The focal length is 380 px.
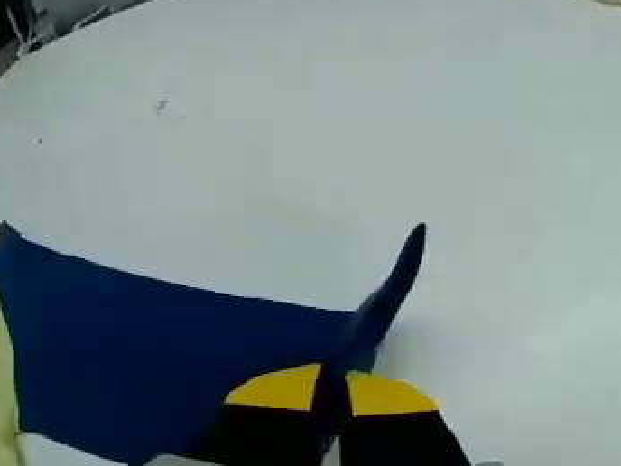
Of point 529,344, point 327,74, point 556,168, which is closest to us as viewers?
point 529,344

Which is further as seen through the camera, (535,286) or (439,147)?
(439,147)

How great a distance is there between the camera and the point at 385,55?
1.243 ft

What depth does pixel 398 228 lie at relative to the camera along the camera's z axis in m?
0.24

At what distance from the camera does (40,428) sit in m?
0.18

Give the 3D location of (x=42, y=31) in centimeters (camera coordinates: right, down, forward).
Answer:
(-167.5, -117.9, 166.2)

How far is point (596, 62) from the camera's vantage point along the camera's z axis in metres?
0.33

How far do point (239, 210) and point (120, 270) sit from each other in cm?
10.1

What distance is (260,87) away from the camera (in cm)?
37.5

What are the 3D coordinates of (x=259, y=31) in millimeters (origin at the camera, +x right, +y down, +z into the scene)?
(-75, -281, 479)

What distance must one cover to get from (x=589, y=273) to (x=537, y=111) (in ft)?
0.55

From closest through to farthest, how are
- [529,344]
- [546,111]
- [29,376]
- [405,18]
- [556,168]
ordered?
[529,344] < [29,376] < [556,168] < [546,111] < [405,18]

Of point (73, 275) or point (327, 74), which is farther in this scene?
point (327, 74)

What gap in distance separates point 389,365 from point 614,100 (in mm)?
349

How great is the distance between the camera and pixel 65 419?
0.610 ft

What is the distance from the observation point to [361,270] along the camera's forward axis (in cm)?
22.7

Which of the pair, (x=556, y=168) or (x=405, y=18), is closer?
(x=556, y=168)

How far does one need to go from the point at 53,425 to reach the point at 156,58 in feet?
1.63

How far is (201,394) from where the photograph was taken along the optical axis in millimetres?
194

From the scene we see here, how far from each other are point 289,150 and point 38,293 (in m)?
0.24

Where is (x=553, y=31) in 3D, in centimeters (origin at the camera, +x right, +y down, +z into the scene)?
(32.4, -26.1, 37.8)

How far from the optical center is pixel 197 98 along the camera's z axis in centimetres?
38.6

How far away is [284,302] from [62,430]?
0.569 feet
